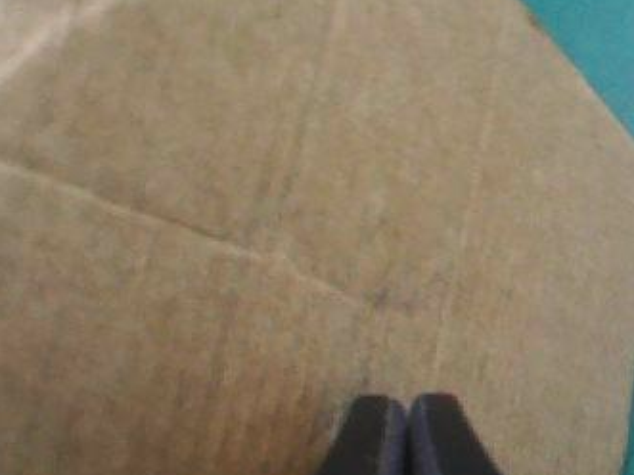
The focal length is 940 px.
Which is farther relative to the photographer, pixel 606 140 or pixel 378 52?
pixel 606 140

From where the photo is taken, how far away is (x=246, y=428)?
11.6 centimetres

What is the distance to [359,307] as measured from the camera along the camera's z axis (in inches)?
5.17

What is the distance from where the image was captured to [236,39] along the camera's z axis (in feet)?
0.361

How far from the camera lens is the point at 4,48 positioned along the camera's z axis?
3.52 inches

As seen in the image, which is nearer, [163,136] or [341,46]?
[163,136]

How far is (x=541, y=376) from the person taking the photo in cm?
17.9

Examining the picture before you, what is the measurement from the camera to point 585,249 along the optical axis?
19.1cm

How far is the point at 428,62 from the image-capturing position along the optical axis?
14.0cm

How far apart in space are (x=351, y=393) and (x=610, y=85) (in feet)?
0.505

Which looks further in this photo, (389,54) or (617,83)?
(617,83)

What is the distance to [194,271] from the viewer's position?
0.353 feet

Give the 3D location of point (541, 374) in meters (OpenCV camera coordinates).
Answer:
(0.043, 0.026, 0.178)

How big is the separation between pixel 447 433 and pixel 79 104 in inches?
2.06

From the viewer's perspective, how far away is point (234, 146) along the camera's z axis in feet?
0.364

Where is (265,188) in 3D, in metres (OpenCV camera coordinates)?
(-0.006, -0.006, 0.115)

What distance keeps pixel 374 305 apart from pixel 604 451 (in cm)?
9.9

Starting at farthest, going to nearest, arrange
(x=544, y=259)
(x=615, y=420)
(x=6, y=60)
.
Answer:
(x=615, y=420) → (x=544, y=259) → (x=6, y=60)

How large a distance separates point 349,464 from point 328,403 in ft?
0.094

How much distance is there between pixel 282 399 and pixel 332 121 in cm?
3.6

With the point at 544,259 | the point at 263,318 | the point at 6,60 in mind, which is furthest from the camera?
the point at 544,259

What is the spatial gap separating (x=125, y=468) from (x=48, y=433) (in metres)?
0.011

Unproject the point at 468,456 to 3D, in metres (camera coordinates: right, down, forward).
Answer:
(0.016, 0.023, 0.100)
